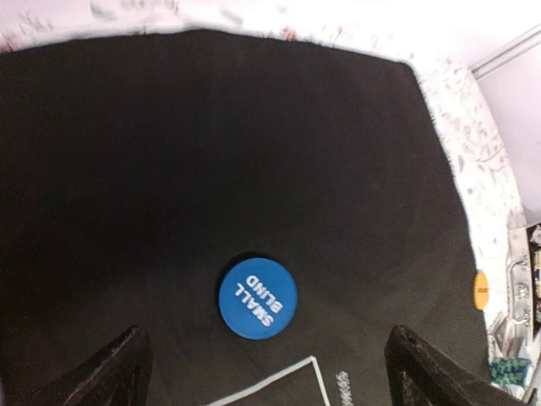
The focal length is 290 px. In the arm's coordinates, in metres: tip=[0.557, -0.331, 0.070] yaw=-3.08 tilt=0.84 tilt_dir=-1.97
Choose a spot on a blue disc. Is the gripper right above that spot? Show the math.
Blue disc: pixel (258, 289)
Spot straight below the gripper: (216, 321)
Gap right in the picture: about 0.024 m
Gap up in the picture: about 0.019 m
Picture right, in the arm's axes = (cos(yaw), sin(yaw)) = (cos(-3.08), sin(-3.08)) = (-0.998, -0.062)
Picture up, in the arm's axes = (-sin(yaw), cos(yaw)) = (0.062, -0.998)
Move = gap right * picture right + gap up * picture up = 0.024 * (-0.998, -0.062) + 0.019 * (0.062, -0.998) = (-0.023, -0.020) m
Target = tip + move = (0.557, -0.331) + (-0.023, -0.020) = (0.534, -0.351) m
Distance to move = sqrt((-0.023)^2 + (-0.020)^2) = 0.030 m
Lined up (within 0.02 m)? 0.030 >= 0.02, so no
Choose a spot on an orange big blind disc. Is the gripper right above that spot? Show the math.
Orange big blind disc: pixel (482, 283)
Spot straight below the gripper: (216, 321)
Gap right in the picture: about 0.329 m
Gap up in the picture: about 0.001 m
Picture right, in the arm's axes = (cos(yaw), sin(yaw)) = (cos(-3.08), sin(-3.08)) = (-0.998, -0.062)
Picture up, in the arm's axes = (-sin(yaw), cos(yaw)) = (0.062, -0.998)
Move = gap right * picture right + gap up * picture up = 0.329 * (-0.998, -0.062) + 0.001 * (0.062, -0.998) = (-0.328, -0.021) m
Target = tip + move = (0.557, -0.331) + (-0.328, -0.021) = (0.229, -0.352) m
Distance to move = sqrt((-0.328)^2 + (-0.021)^2) = 0.329 m
Lined up (within 0.02 m)? 0.329 >= 0.02, so no
